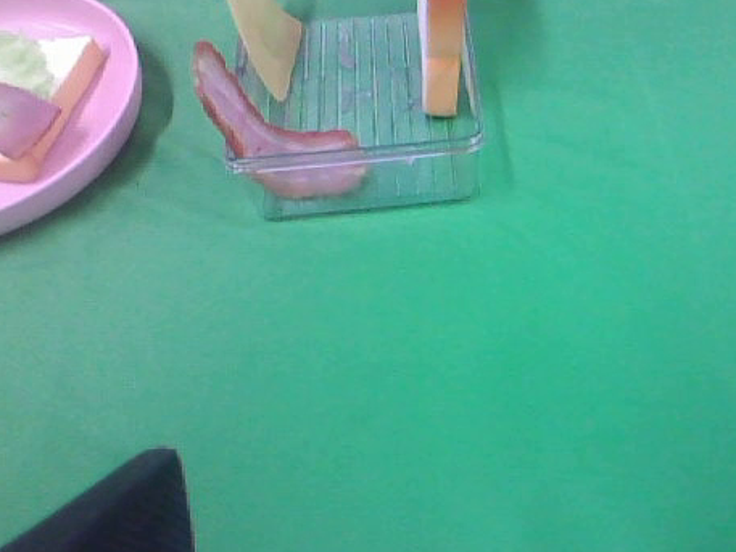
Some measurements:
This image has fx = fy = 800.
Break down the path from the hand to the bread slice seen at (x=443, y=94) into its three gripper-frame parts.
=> Left 7mm, then up 8mm, then forward 373mm.
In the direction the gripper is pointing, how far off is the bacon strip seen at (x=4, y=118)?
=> 357mm.
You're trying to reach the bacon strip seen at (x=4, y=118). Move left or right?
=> Left.
